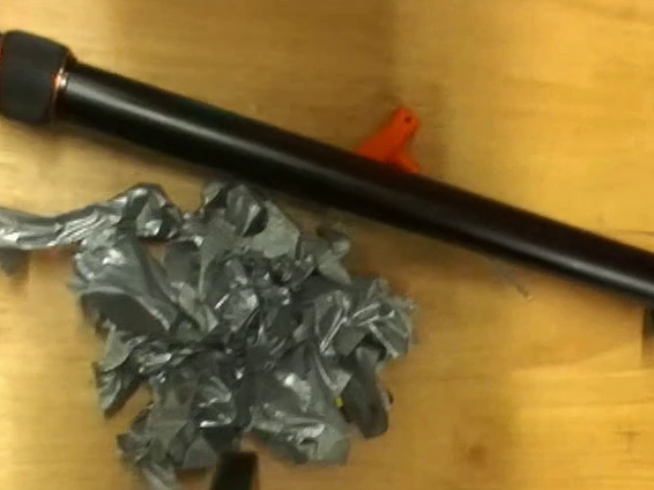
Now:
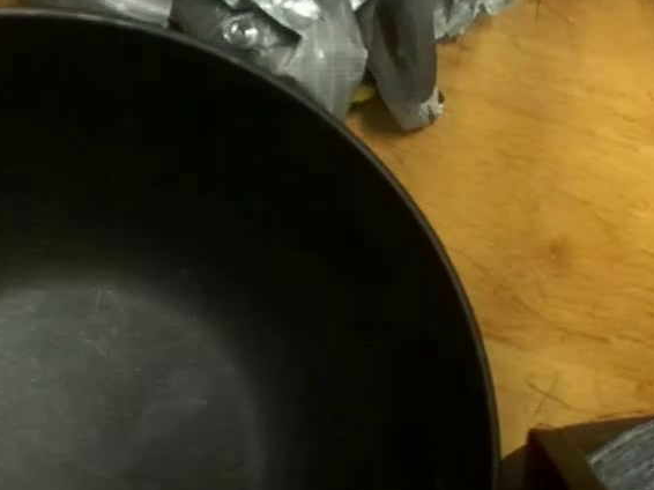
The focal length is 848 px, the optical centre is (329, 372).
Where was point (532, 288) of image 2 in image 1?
[466, 478]
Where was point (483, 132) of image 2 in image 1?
[418, 399]
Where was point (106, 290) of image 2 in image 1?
out of view
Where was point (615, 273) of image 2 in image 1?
[511, 452]
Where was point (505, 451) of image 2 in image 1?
out of view
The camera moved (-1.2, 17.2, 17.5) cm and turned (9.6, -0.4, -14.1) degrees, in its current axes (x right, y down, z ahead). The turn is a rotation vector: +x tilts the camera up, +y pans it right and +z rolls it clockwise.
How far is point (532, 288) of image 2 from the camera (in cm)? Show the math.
Match in image 1: (466, 478)
Lens distortion: small
Without the rotation = (466, 478) rotated by (-9.6, 0.4, 14.1) degrees = (428, 658)
Parallax in y = 658 - 288 = 370 px
Pixels from centre = 658 - 372 = 286 px
Depth = (focal length × move down - pixels from centre × move ahead) / parallax = (848 × 17.2 - 286 × 17.5) / 370 = (14585.6 - 5005) / 370 = 9580.6 / 370 = 25.9 cm
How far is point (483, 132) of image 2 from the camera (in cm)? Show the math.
Match in image 1: (418, 399)
Lens distortion: small
Without the rotation = (418, 399) rotated by (-9.6, 0.4, 14.1) degrees = (399, 564)
Parallax in y = 564 - 132 = 432 px
Pixels from centre = 564 - 372 = 192 px
Depth = (focal length × move down - pixels from centre × move ahead) / parallax = (848 × 17.2 - 192 × 17.5) / 432 = (14585.6 - 3360) / 432 = 11225.6 / 432 = 26.0 cm
